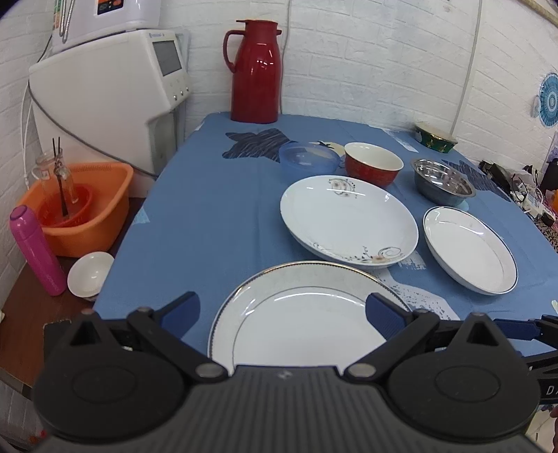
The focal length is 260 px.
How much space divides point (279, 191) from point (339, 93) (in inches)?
21.39

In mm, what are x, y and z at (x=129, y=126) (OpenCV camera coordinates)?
(-391, -259, 514)

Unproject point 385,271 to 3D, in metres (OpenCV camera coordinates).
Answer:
(0.116, 0.048, 0.293)

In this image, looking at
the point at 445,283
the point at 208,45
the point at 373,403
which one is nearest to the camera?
the point at 373,403

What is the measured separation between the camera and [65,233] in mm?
362

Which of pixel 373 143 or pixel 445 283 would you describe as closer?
pixel 445 283

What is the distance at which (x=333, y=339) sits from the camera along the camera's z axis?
8.40 inches

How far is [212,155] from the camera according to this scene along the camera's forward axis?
0.479 meters

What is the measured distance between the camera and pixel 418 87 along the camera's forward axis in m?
0.725

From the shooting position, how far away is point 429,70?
26.81 inches

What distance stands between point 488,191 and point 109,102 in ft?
3.308

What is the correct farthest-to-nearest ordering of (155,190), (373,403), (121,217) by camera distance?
(121,217) > (155,190) > (373,403)

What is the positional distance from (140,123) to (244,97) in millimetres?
282

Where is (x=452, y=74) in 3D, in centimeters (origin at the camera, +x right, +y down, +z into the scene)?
(60.0, -57.5, 67.8)

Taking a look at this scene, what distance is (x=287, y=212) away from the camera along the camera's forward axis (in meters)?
0.313

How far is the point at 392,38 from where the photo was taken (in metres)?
0.614

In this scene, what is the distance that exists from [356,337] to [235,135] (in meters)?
0.520

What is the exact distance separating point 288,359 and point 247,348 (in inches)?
1.40

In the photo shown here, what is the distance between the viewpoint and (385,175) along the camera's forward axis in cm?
39.6

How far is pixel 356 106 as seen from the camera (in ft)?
2.537

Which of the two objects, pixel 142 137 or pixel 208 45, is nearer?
pixel 142 137

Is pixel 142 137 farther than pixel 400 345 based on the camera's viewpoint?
Yes

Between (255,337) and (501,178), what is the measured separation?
1.150 m
